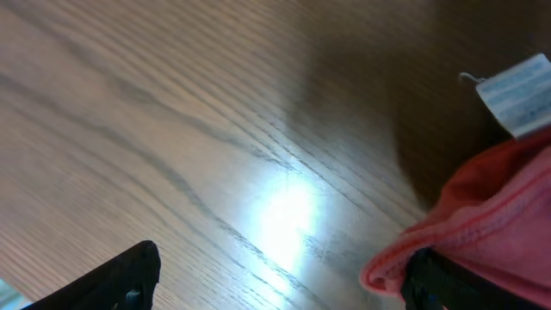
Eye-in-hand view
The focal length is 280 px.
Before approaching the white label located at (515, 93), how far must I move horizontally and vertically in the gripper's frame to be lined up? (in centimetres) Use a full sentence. To line the gripper up with the white label located at (515, 93) in its own frame, it should move 12.1 cm to the right and 3.9 cm up.
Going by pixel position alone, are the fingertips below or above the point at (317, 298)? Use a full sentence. In the picture, the fingertips are above the point at (317, 298).
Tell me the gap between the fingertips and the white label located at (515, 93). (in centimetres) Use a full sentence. Measured at the fingertips, my distance to the white label located at (515, 93) is 14.5 cm.
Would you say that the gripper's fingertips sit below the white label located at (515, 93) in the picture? Yes.
